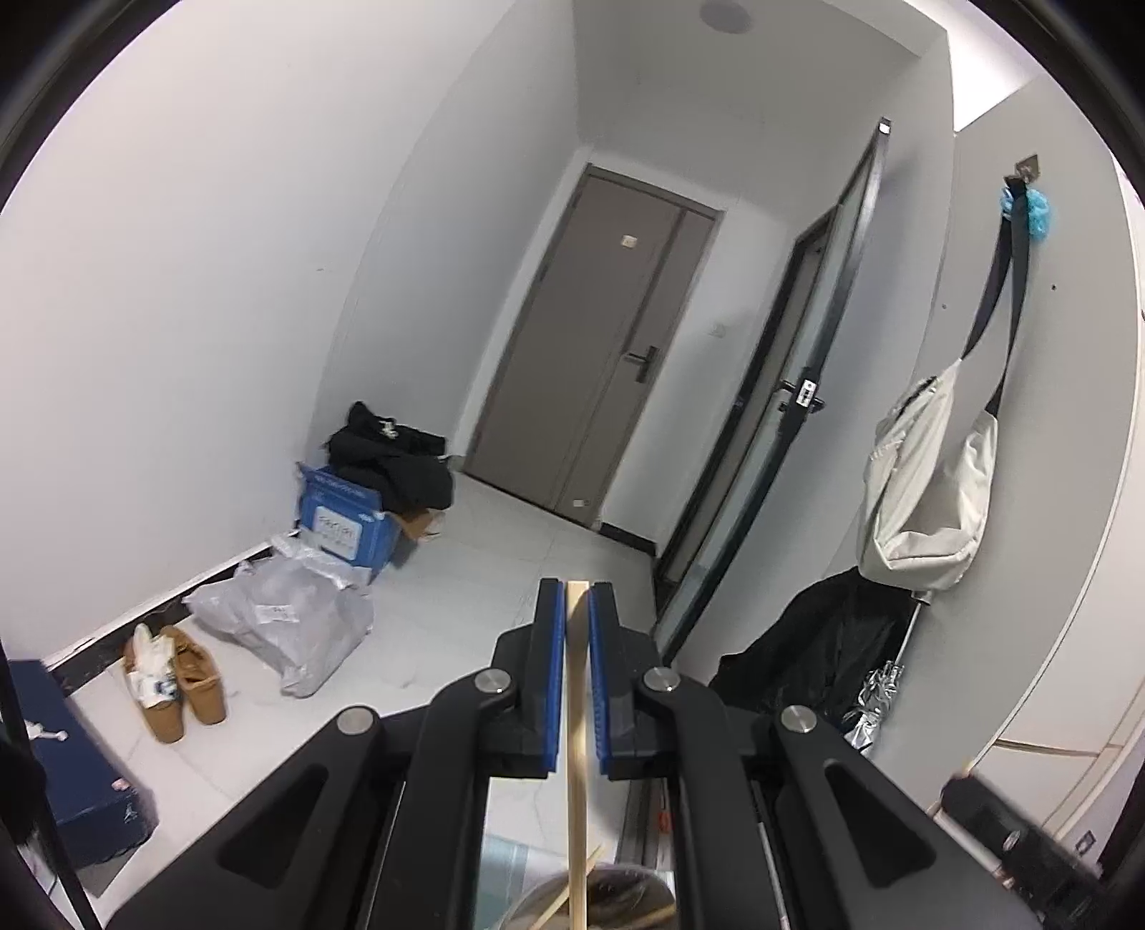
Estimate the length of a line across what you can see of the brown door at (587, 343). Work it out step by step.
Actual size: about 84.0 cm
Opposite edges: (517, 315), (660, 372)
Apparent size = sqrt((660 - 517)^2 + (372 - 315)^2) = 154 px
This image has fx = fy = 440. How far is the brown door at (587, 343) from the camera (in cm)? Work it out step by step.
Distance = focal length * actual size / apparent size = 440 * 84.0 / 154 = 240.0 cm
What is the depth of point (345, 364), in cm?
110.1
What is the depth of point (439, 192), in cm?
111.6
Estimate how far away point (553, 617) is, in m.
0.103
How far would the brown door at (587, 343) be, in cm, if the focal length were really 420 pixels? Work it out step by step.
Distance = focal length * actual size / apparent size = 420 * 84.0 / 154 = 229.1 cm
